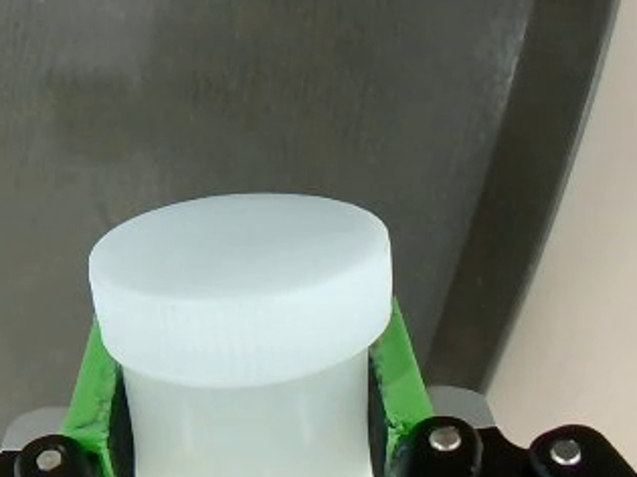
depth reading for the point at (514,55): 9.1 inches
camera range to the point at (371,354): 5.2 inches
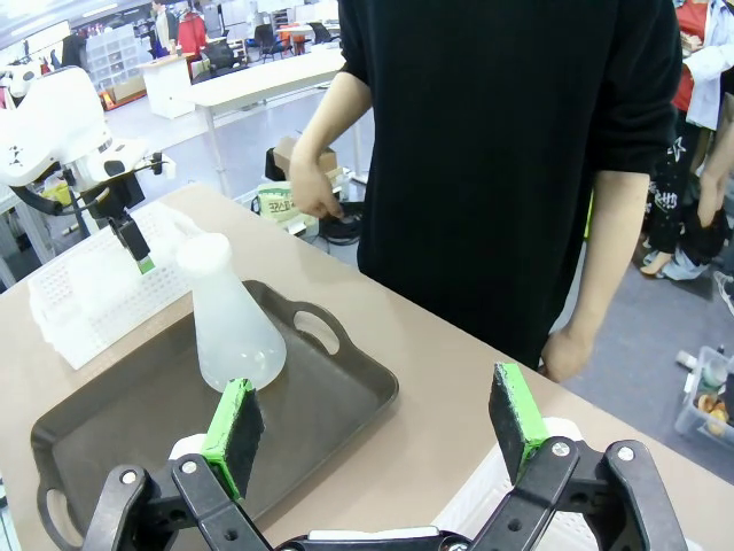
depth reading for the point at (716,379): 42.3 inches
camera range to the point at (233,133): 152.6 inches
